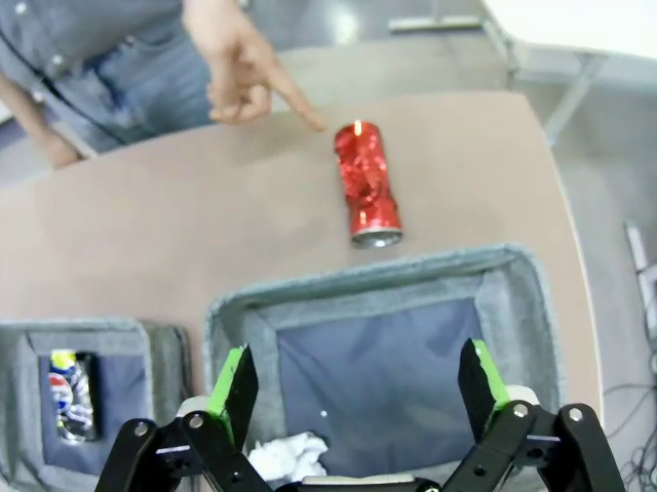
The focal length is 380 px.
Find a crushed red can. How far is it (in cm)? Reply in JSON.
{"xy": [366, 185], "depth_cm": 36.1}
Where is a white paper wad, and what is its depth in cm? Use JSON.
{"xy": [288, 455], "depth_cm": 30.3}
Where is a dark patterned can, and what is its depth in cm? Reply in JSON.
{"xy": [71, 394], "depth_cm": 32.6}
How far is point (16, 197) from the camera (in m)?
0.477
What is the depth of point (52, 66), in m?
0.356
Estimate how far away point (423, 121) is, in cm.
43.2
